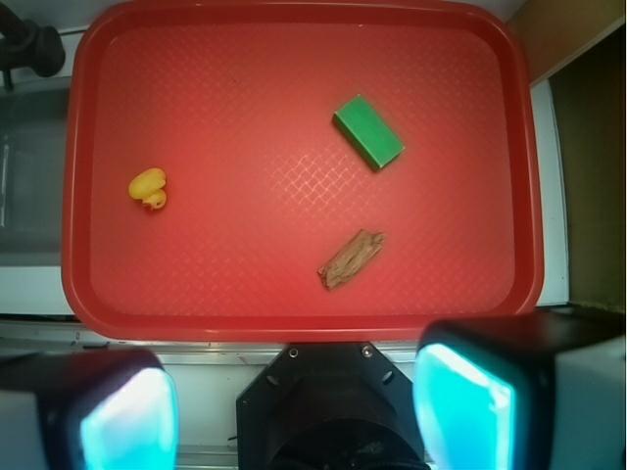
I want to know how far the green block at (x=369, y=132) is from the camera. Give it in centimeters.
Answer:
29.3
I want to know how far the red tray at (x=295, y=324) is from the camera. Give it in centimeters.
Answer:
28.1
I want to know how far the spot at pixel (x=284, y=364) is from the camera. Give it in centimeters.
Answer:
27.4
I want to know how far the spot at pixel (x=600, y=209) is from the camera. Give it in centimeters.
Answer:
27.5
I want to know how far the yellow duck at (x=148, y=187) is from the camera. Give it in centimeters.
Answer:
28.0
